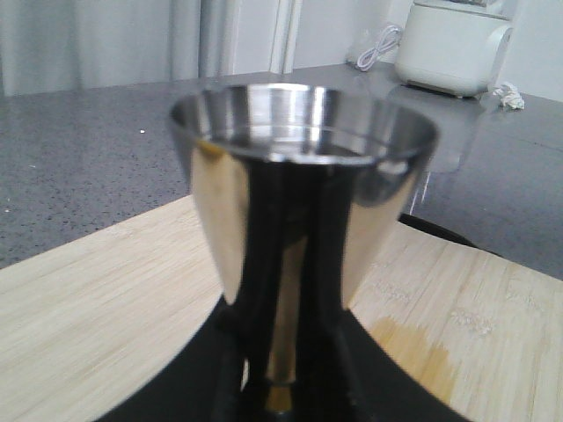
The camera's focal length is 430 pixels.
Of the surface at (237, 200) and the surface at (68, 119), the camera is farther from the surface at (68, 119).
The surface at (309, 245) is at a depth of 6.5 centimetres.
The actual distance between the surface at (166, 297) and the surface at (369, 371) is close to 15.2 centimetres.
